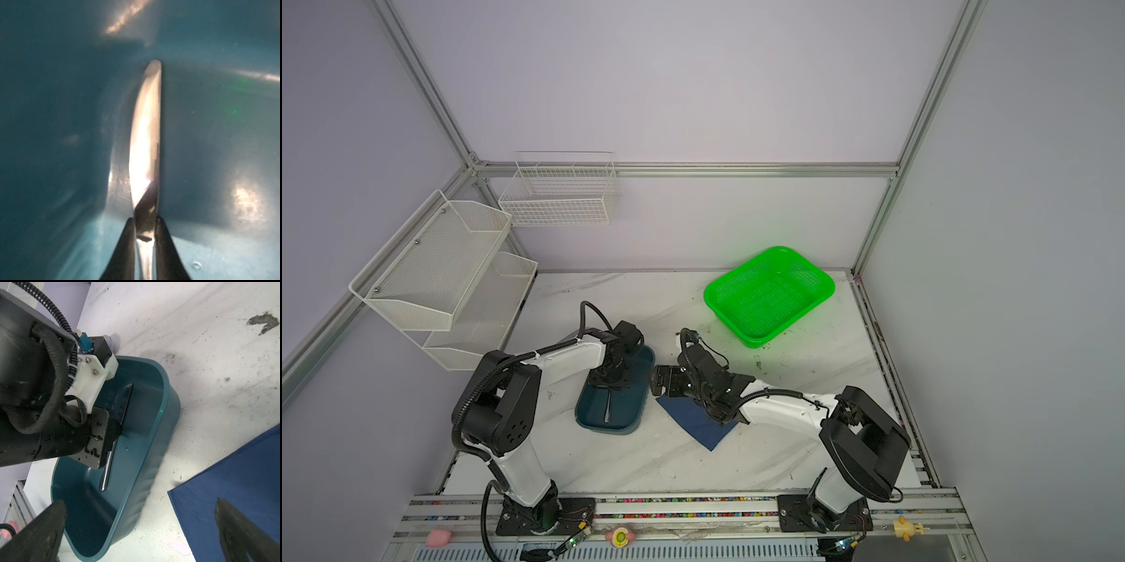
Along the line the hand is pointing, how far ahead of the fingertips does the knife @ x=145, y=135 lie? (Unit: centimetres)
Answer:
0.9
